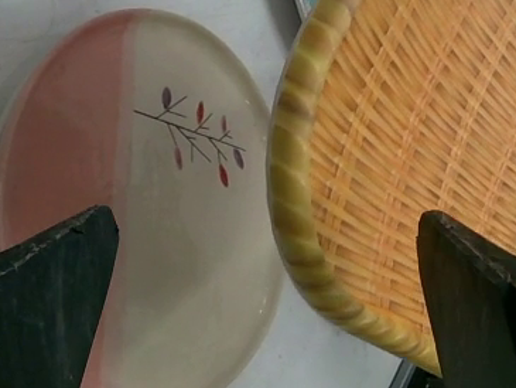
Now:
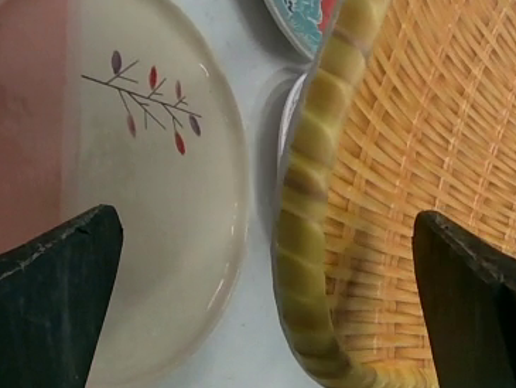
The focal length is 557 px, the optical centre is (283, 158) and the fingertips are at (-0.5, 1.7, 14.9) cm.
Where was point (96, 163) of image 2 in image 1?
[144, 194]
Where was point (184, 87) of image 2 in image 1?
[229, 121]
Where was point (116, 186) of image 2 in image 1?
[162, 215]
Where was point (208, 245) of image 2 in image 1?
[247, 273]
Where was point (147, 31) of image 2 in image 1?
[196, 69]
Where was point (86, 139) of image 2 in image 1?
[136, 170]
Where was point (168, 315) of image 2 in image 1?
[207, 343]
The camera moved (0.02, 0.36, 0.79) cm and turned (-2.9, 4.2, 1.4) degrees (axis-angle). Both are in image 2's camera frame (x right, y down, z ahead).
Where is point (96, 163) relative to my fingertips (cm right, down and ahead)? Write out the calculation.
Same point in image 1: (144, 194)
Lens distortion: small
Without the rotation = (144, 194) rotated by (2.9, -4.2, -1.4) degrees = (101, 170)
Disparity in y = 170 − 163 = 7 px, too small to triangulate
Depth by eye ≈ 27.1 cm
Right of the camera = (x − centre x) × depth / focal length = (96 − 283) × 27.1 / 557 = -9.1 cm
Down from the camera = (y − centre y) × depth / focal length = (163 − 158) × 27.1 / 557 = 0.2 cm
Offset = (right, down, depth) − fingertips = (-9.1, 0.2, 27.1) − (-0.5, 1.7, 14.9) = (-8.6, -1.5, 12.2) cm
Between the fingers? no
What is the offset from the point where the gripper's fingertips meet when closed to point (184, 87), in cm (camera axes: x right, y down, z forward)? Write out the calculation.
Same point in image 1: (229, 121)
Lens distortion: small
Without the rotation = (229, 121) rotated by (2.9, -4.2, -1.4) degrees = (186, 94)
Disparity in y = 94 − 87 = 7 px, too small to triangulate
Depth by eye ≈ 33.5 cm
Right of the camera = (x − centre x) × depth / focal length = (184 − 283) × 33.5 / 557 = -6.0 cm
Down from the camera = (y − centre y) × depth / focal length = (87 − 158) × 33.5 / 557 = -4.3 cm
Offset = (right, down, depth) − fingertips = (-6.0, -4.3, 33.5) − (-0.5, 1.7, 14.9) = (-5.5, -6.0, 18.6) cm
Between the fingers? no
